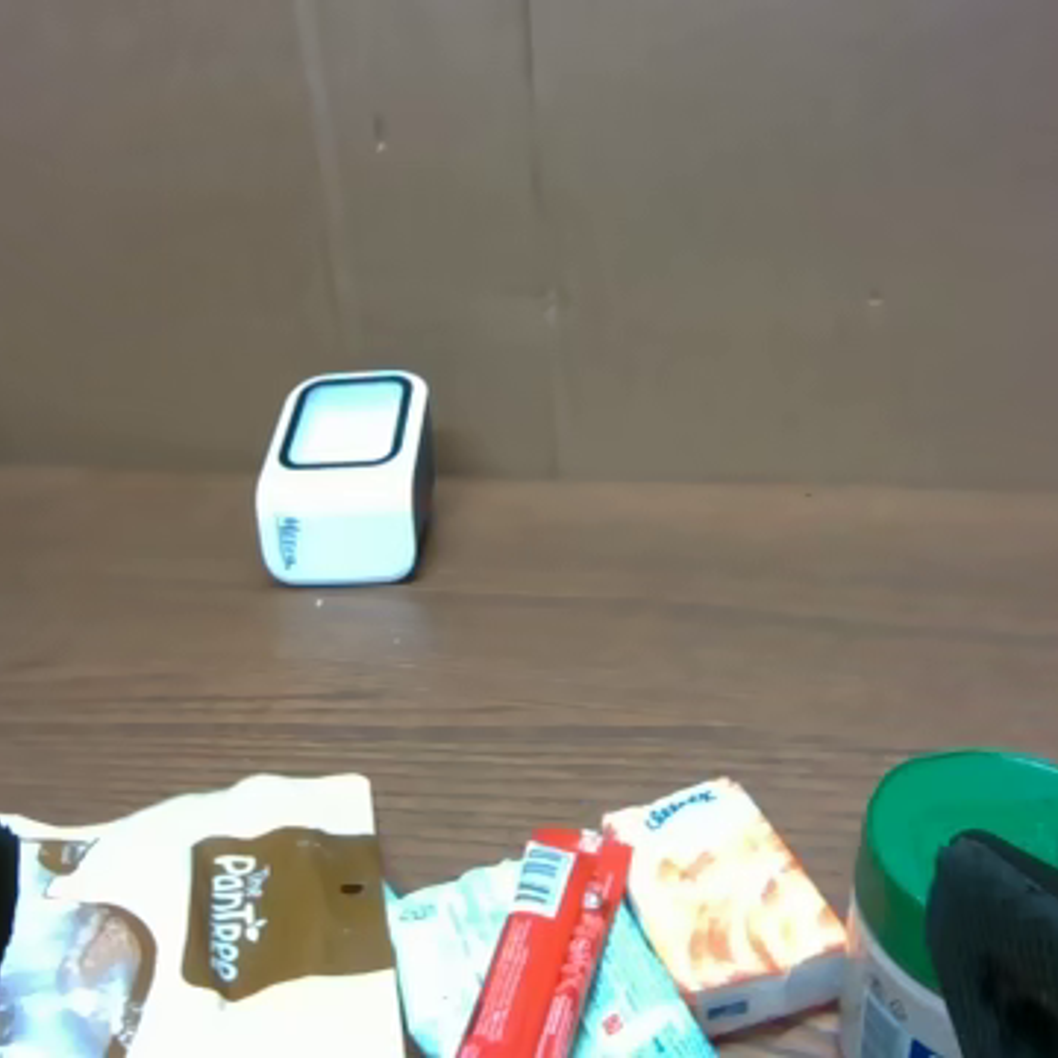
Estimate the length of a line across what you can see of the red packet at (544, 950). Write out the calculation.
True size ≈ 2.7 cm
Opposite edges: (500, 936), (595, 967)
Size in the image = √((595 - 500)² + (967 - 936)²) = 100 px
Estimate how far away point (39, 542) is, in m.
0.647
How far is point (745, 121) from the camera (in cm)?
52.8
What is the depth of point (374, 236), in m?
0.624
